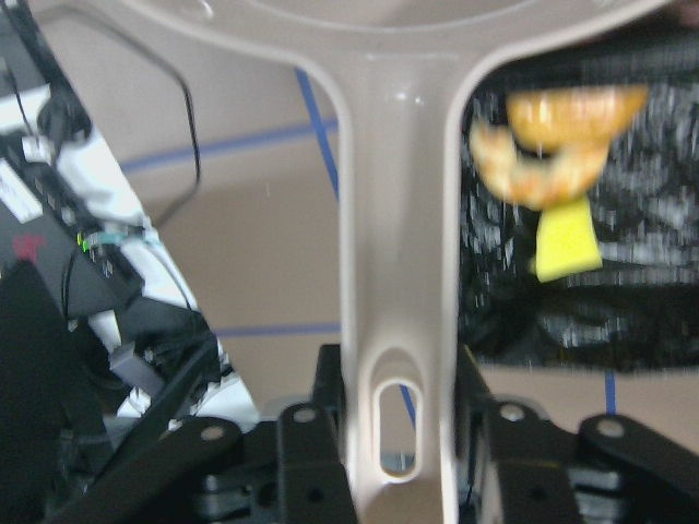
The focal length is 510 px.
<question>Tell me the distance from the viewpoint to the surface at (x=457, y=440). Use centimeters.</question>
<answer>About 13.5 cm</answer>
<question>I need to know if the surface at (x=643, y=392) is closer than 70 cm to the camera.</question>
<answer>Yep</answer>
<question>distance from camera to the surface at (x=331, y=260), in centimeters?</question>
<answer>About 53.9 cm</answer>
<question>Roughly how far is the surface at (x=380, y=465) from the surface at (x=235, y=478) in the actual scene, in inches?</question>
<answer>About 2.9 in</answer>
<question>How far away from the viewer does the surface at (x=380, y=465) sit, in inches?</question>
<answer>About 6.3 in</answer>
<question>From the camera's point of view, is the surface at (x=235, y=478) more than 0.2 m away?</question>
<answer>Nope</answer>
